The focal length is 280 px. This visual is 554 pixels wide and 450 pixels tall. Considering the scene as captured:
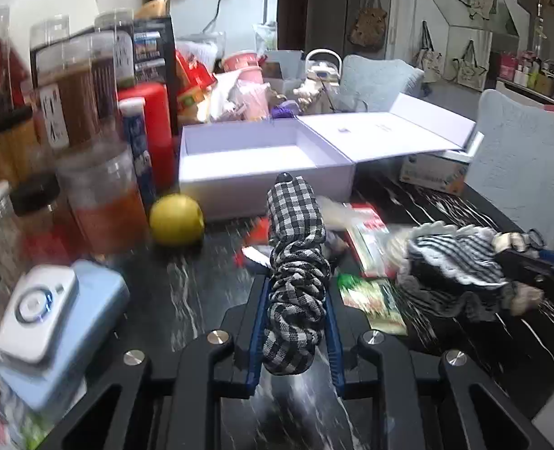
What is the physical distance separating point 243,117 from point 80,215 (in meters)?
0.372

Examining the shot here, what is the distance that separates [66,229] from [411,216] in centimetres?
42.1

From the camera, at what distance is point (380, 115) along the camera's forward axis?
527mm

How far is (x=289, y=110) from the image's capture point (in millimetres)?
521

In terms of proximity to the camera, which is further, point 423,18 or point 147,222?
point 423,18

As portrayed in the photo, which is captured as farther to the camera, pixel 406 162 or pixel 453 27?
pixel 453 27

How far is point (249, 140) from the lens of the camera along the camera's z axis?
1.673 ft

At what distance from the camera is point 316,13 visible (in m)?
2.989

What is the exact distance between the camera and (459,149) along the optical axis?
38.5cm

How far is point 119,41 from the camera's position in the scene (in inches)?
10.17

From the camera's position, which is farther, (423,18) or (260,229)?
(423,18)

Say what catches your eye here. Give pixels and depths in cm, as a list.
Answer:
- jars [99,187]: 21.9 cm
- open lilac box [267,173]: 32.1 cm
- black marble table [203,282]: 25.8 cm
- black-and-white checked fabric roll [296,268]: 10.6 cm
- yellow lemon [177,220]: 26.6 cm

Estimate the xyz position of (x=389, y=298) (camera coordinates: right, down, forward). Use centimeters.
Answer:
(10.1, 6.8, 23.2)

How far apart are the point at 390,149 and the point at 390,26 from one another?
201.0 centimetres

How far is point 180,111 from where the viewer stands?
0.473 metres

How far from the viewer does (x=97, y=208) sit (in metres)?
0.227

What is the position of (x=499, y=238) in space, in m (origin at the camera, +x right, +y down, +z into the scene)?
(0.156, 0.012, 0.150)

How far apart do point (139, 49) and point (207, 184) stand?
0.291 m
